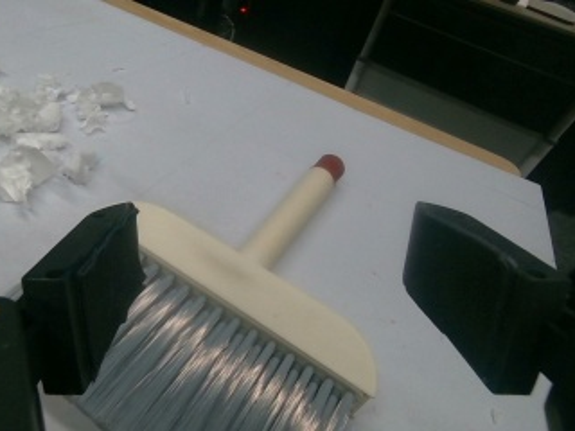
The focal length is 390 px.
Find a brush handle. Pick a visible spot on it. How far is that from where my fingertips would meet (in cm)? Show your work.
Where the fingertips would meet: at (272, 245), depth ≈ 11.2 cm
Brush handle: at (265, 246), depth ≈ 23.5 cm
Forward = object depth − fingertip depth = 23.5 − 11.2 = 12.3 cm
Right of the fingertips ≈ 0.5 cm
Down from the fingertips ≈ 1.0 cm
Straight-line distance = √(forward² + right² + down²) = √(12.3² + 0.5² + 1.0²) = 12.4 cm
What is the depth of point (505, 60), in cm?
134.9
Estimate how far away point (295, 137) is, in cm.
35.8
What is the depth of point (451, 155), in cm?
40.2
